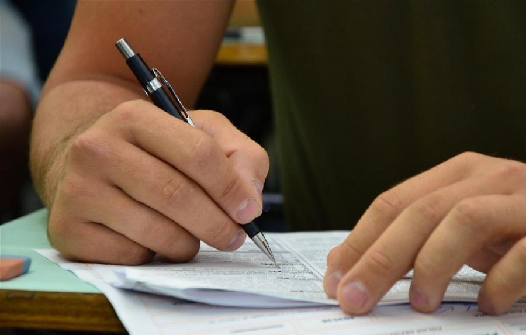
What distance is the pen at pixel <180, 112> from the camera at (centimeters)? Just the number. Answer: 42.4
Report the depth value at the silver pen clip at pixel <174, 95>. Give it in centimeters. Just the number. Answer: 43.4
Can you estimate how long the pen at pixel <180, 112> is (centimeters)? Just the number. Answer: 13.3
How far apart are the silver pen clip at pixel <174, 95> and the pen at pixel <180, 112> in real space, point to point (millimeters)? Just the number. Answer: 14
